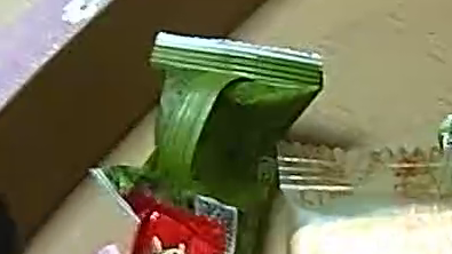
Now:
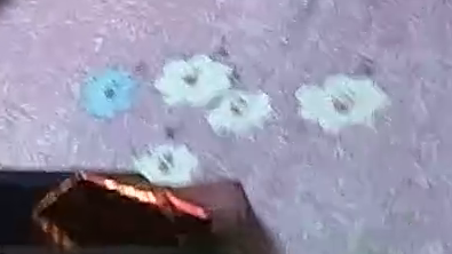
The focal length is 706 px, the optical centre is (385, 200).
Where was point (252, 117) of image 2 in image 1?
out of view
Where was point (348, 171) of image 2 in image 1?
out of view
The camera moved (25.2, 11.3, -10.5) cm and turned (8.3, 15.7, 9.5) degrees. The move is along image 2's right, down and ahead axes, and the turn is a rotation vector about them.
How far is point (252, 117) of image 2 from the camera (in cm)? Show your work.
Same point in image 1: out of view, so can't triangulate
Depth ≈ 19.8 cm
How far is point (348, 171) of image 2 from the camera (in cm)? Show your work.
Same point in image 1: out of view, so can't triangulate
Depth ≈ 18.1 cm
